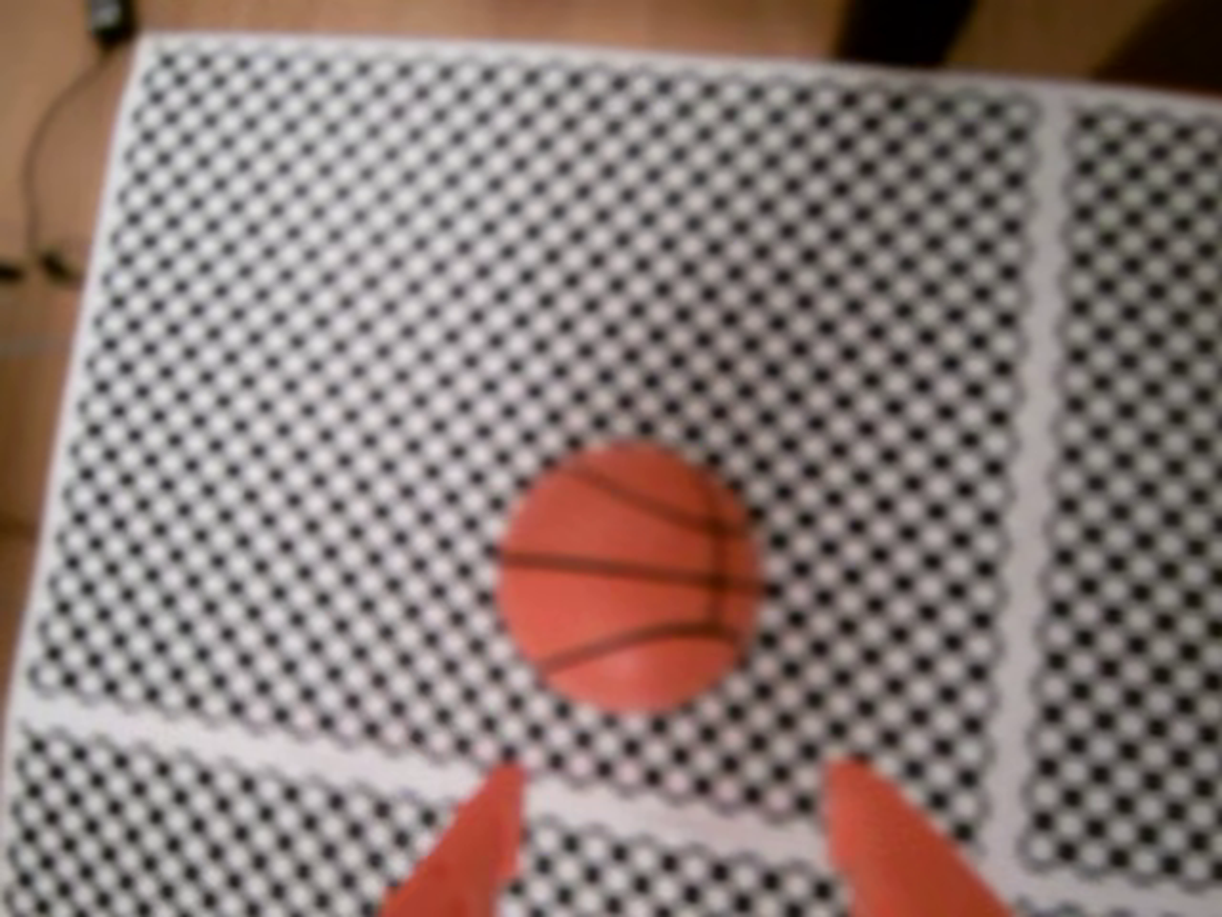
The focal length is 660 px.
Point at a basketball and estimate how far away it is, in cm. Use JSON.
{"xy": [631, 591], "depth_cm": 12.2}
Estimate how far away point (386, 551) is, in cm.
18.5
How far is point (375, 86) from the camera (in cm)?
19.4
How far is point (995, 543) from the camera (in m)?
0.173
